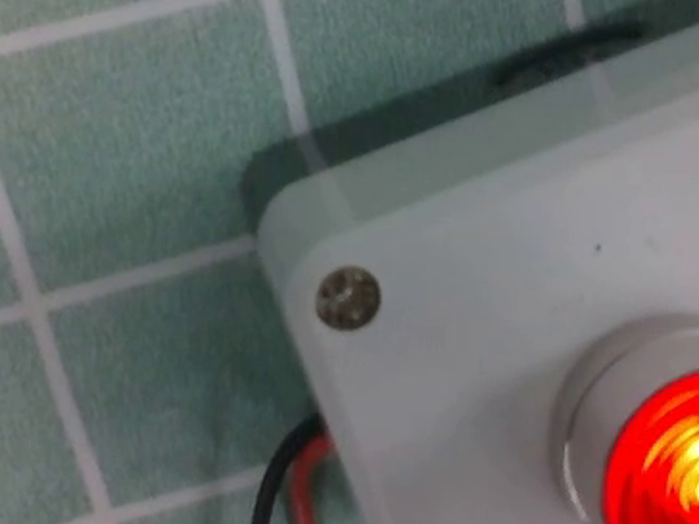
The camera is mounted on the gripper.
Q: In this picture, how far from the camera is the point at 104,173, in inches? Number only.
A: 6.9
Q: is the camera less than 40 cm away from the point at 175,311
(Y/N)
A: Y
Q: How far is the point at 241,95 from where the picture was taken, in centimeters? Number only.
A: 17.6
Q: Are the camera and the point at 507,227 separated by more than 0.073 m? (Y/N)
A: Y
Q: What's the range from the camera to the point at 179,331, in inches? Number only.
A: 7.2
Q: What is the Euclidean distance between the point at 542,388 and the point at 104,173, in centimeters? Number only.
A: 8.2
